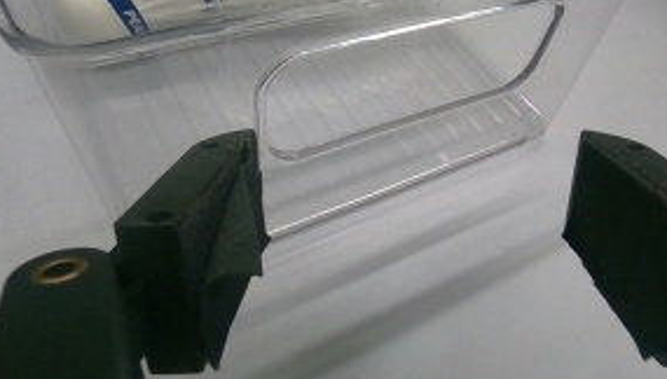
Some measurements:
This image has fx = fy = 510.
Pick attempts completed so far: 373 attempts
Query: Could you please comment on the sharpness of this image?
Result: The image is somewhat soft and grainy, with little fine detail.
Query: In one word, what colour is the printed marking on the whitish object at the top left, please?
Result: Blue
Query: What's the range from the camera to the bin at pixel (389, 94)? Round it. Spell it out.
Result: Twenty centimetres.
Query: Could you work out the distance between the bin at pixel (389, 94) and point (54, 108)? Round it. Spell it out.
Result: Eleven centimetres.
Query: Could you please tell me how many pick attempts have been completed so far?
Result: 373 attempts
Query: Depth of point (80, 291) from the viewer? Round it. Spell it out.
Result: Seven centimetres.
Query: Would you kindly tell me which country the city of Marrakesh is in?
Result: Morocco
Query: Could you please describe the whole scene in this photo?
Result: Two dark gripper fingers reach in from the left and right over a pale, smooth surface. Beyond them is a clear plastic container with a rounded, elongated outline on its near side. At the top left, part of a whitish object with blue markings can be seen.
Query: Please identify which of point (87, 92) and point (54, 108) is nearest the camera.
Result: Point (87, 92).
